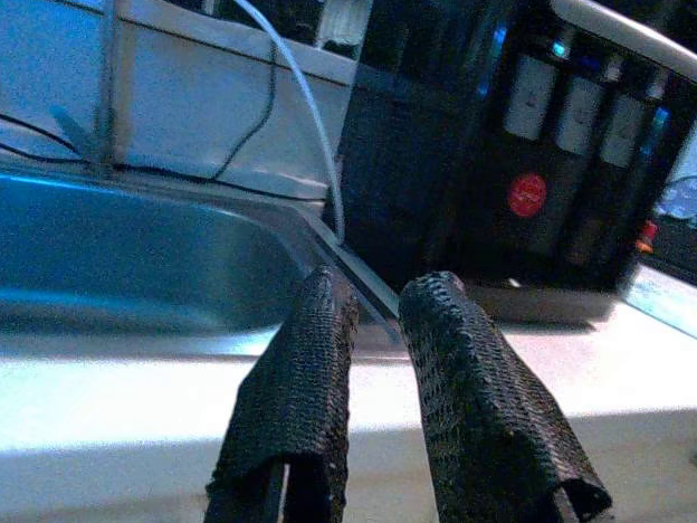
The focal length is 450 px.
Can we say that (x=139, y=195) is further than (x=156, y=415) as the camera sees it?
Yes

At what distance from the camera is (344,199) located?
22.28 inches

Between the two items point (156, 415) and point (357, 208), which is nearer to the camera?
point (156, 415)

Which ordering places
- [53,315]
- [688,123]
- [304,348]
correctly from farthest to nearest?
[53,315]
[688,123]
[304,348]

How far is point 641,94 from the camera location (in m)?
0.449

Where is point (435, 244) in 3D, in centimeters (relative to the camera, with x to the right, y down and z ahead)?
(7.9, -1.6, 40.7)

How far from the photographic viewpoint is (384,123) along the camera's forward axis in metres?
0.493

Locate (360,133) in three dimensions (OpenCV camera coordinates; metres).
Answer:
(0.014, -0.156, 0.544)

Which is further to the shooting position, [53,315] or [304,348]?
[53,315]

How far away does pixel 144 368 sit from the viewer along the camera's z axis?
10.07 inches

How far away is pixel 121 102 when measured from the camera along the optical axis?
589mm

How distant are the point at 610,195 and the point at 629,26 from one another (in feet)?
0.642

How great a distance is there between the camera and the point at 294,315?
0.080m

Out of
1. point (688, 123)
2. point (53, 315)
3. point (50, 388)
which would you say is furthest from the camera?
point (53, 315)

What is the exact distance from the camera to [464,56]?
384mm

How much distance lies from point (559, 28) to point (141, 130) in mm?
530

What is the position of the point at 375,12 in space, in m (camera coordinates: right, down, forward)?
(0.033, -0.298, 0.530)

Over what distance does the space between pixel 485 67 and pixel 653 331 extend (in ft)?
1.395

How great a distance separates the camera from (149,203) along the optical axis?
22.34 inches

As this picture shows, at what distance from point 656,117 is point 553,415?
1.781ft

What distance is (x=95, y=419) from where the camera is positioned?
0.216 m

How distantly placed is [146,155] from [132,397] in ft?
1.609

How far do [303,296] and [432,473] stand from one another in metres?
0.039
